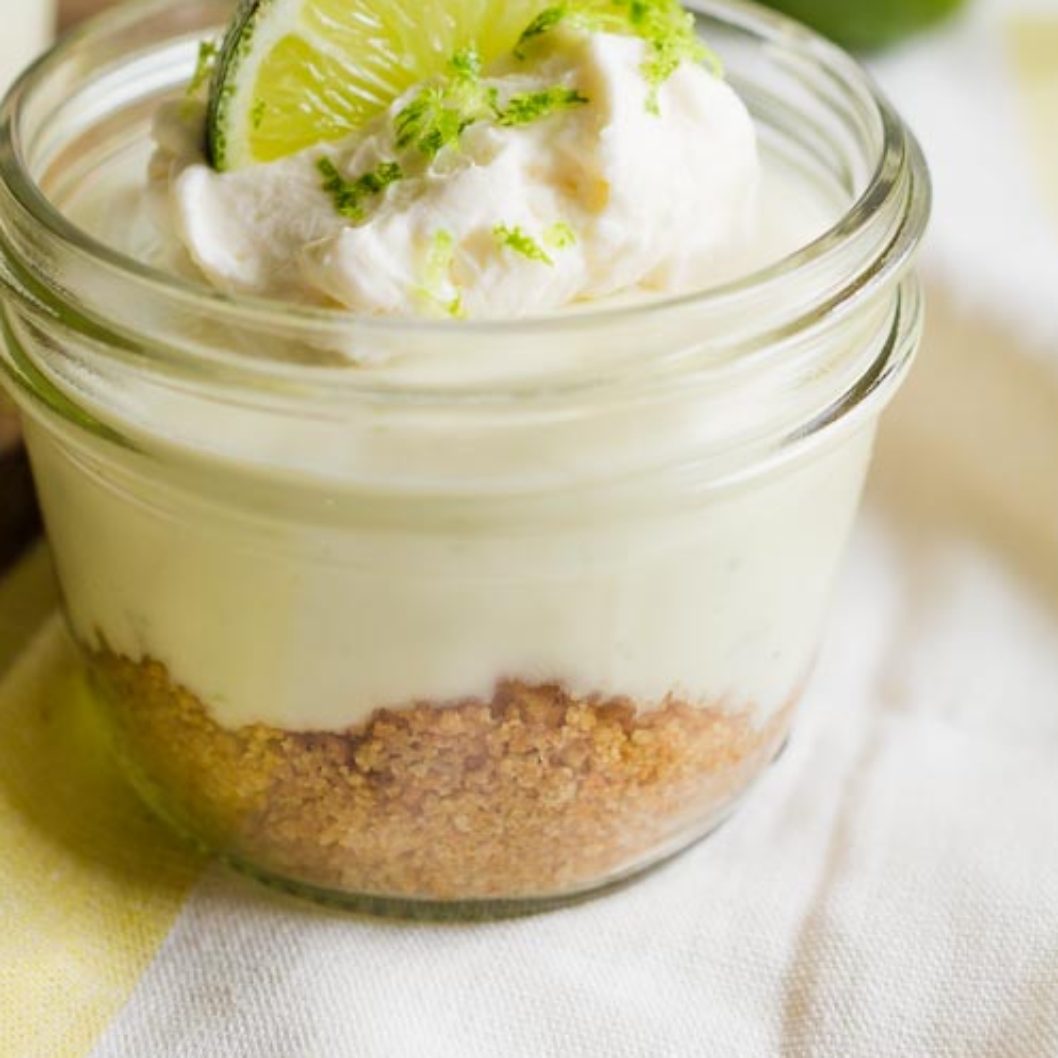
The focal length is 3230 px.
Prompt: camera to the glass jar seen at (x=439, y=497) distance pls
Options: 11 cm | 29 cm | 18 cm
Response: 29 cm

